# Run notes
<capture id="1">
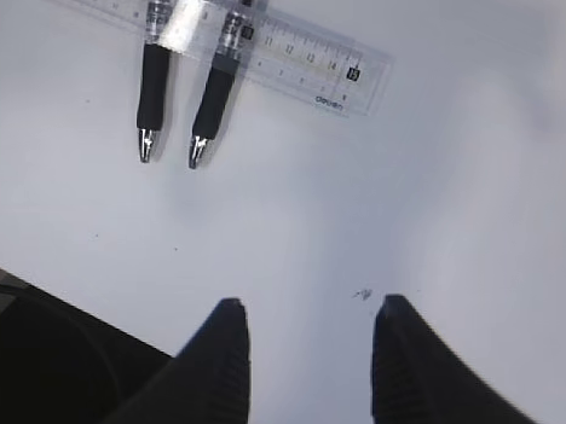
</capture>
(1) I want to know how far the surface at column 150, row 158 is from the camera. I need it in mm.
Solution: 288 mm
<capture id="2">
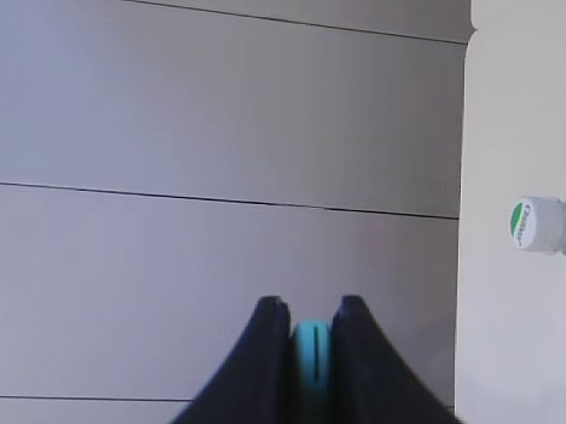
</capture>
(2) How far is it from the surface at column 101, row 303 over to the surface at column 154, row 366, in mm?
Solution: 191 mm
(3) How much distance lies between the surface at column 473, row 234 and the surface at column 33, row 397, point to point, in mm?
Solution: 1086 mm
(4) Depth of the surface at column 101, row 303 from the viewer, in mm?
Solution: 1409 mm
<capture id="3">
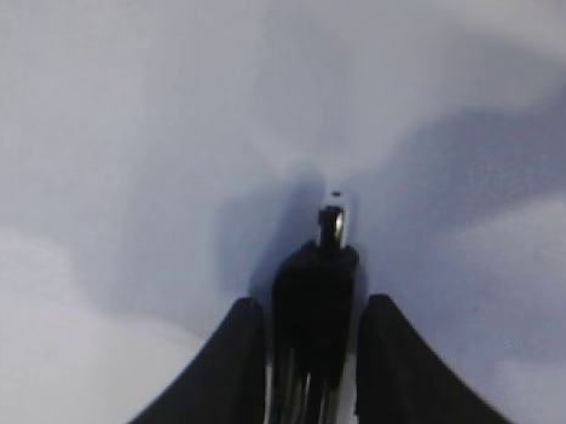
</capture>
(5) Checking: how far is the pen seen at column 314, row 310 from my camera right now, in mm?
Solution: 112 mm
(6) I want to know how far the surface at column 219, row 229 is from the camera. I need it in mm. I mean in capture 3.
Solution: 118 mm
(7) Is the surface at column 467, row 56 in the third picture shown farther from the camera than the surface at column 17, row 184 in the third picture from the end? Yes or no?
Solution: No
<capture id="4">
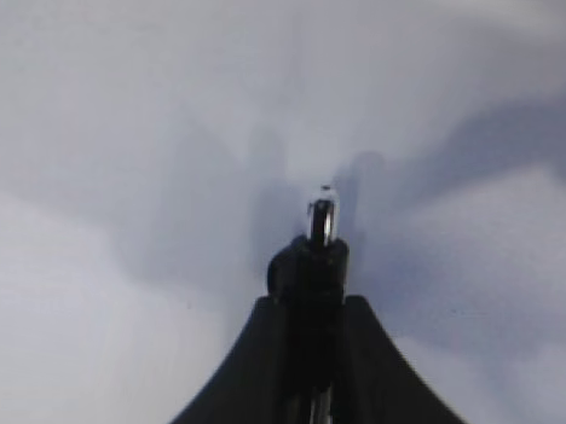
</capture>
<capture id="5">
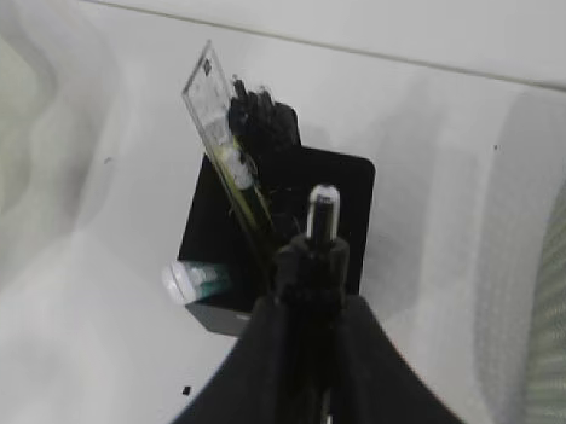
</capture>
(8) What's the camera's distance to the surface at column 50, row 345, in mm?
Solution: 338 mm
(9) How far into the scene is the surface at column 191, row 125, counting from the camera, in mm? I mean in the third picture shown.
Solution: 111 mm
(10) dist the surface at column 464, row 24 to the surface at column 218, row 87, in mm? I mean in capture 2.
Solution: 657 mm
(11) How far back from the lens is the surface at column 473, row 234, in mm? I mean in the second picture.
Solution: 812 mm
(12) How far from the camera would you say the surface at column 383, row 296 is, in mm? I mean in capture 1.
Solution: 278 mm
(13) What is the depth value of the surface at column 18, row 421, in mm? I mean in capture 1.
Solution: 524 mm
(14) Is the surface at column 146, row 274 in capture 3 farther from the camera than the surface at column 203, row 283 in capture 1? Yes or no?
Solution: No
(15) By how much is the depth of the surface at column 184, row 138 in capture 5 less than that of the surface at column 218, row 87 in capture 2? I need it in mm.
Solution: 1060 mm
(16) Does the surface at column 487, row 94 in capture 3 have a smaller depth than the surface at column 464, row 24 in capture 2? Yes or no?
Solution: Yes
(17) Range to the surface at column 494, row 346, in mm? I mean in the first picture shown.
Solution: 273 mm
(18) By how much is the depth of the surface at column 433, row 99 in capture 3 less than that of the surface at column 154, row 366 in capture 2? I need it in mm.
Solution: 1309 mm
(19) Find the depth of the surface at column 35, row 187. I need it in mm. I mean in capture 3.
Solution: 117 mm
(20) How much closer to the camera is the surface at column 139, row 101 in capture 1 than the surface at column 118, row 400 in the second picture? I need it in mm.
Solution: 1138 mm
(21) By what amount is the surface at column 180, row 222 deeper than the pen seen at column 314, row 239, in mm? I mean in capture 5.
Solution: 241 mm
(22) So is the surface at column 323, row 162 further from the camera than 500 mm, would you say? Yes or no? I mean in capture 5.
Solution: No
